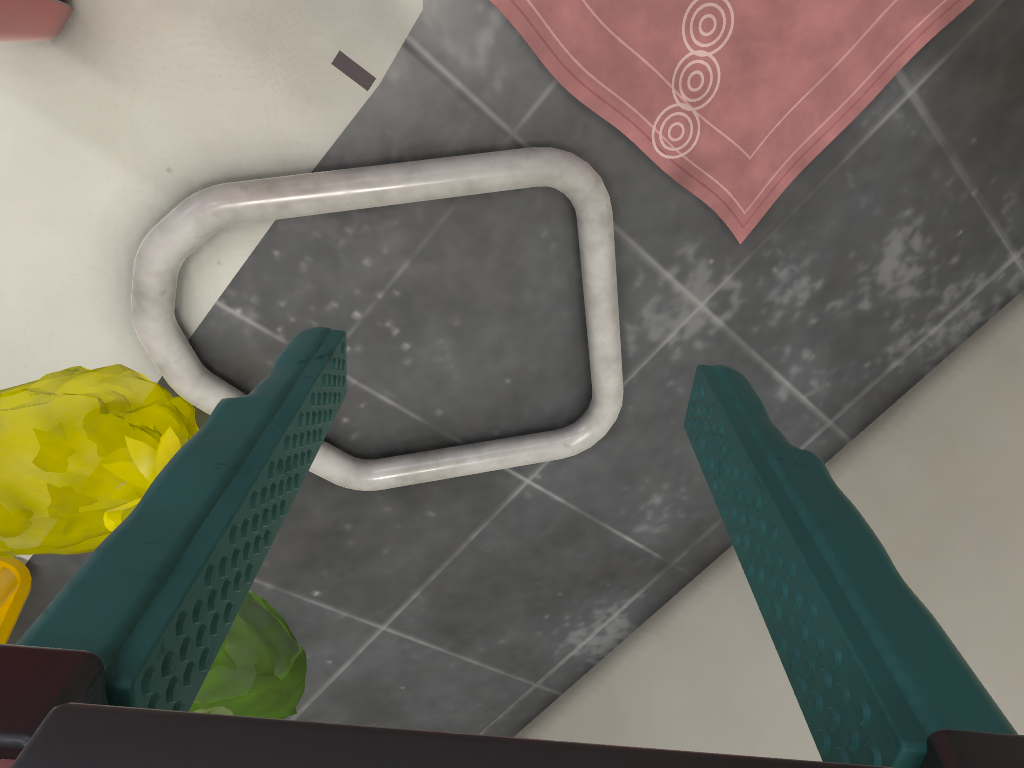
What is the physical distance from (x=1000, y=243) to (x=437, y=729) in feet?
3.438

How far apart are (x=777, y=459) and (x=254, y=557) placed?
90mm

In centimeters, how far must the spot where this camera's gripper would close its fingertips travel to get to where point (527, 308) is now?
60.3

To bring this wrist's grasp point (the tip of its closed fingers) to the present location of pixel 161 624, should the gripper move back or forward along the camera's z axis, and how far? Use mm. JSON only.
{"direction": "back", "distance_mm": 87}

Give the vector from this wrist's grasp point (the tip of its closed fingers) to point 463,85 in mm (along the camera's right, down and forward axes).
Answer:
(-45, -264, 464)

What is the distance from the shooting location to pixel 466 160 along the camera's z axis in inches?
25.20

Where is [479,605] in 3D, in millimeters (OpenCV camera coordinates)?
(-46, 311, 998)

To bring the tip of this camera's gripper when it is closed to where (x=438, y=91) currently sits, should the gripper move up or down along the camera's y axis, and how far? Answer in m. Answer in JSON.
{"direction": "up", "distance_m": 0.258}

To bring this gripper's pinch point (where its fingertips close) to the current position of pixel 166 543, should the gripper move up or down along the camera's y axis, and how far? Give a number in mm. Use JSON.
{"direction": "down", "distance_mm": 22}

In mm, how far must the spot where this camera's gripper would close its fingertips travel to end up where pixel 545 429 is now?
694

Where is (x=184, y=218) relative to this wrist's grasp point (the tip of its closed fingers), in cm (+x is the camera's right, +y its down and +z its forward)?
(-27.9, -13.9, 43.5)

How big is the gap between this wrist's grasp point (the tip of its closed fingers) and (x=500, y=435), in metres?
0.683

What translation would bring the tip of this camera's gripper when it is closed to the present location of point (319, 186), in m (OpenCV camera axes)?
(-0.168, -0.170, 0.448)

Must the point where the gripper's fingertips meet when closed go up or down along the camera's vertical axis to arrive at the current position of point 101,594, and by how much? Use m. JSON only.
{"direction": "down", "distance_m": 0.026}

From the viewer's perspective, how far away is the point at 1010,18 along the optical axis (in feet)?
2.359

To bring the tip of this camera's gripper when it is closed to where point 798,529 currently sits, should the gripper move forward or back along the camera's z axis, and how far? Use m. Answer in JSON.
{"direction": "back", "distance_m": 0.059}

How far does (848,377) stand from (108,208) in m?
0.862

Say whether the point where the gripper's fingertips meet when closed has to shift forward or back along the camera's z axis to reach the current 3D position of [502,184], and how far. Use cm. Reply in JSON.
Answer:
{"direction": "forward", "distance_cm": 48.4}

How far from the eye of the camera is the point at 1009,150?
2.633ft

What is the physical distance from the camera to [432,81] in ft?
2.049
